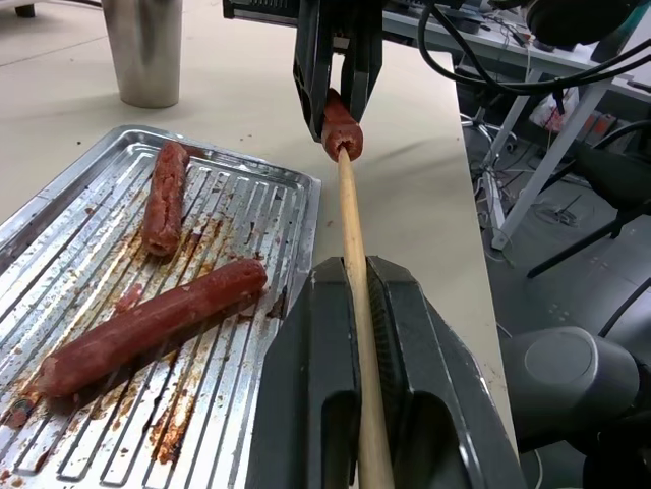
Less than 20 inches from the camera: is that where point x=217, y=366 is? Yes.
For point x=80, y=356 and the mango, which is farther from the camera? Mango not found.
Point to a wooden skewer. x=351, y=214
